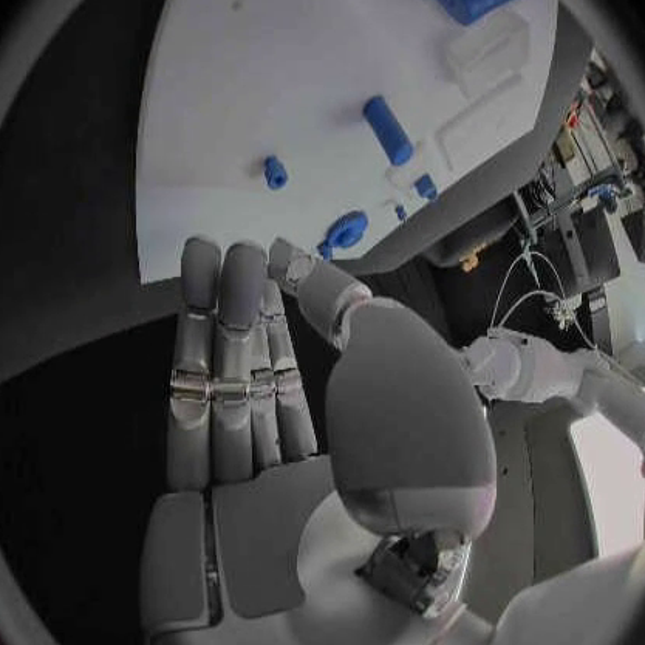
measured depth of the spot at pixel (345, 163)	15.6 centimetres.
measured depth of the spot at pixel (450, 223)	53.6 centimetres.
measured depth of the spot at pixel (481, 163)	24.3 centimetres.
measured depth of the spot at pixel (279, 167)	11.7 centimetres.
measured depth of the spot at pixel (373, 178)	19.8 centimetres.
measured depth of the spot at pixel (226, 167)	10.8 centimetres.
